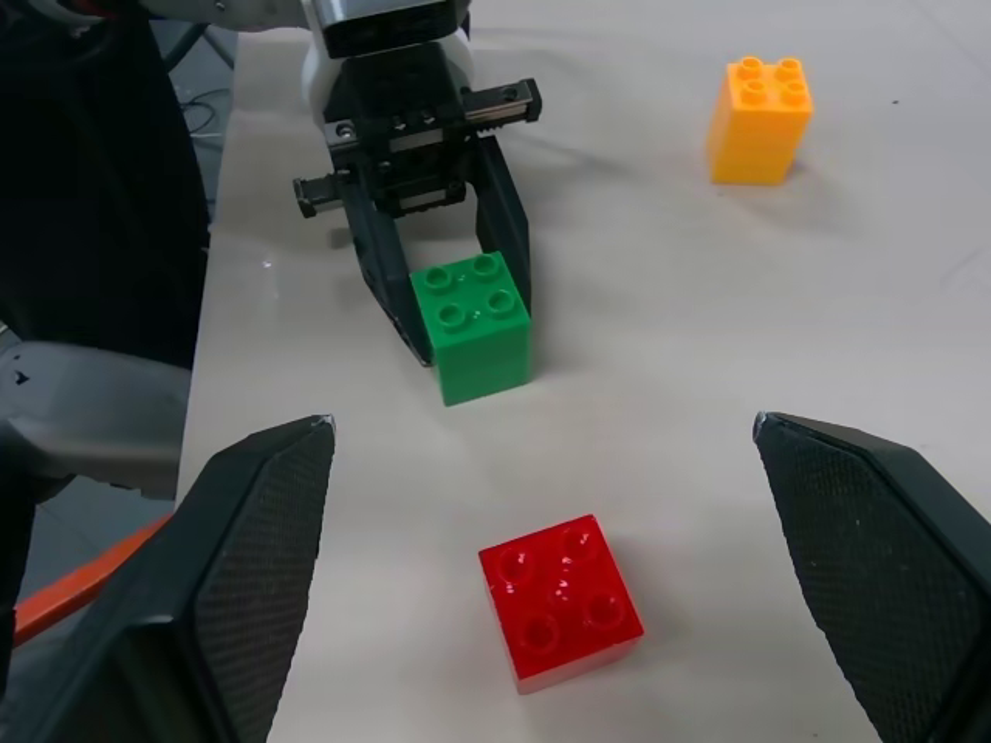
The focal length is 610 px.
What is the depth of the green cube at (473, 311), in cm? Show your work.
Physical size ≈ 4.3 cm
Opposite edges: (460, 261), (495, 391)
Size in the image = √((495 − 460)² + (391 − 261)²) = 135 px
Depth = focal length × physical size ÷ size in the image = 610 × 4.3 ÷ 135 = 19.4 cm
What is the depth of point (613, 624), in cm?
13.6
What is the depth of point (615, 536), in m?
0.172
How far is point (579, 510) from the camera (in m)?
0.177
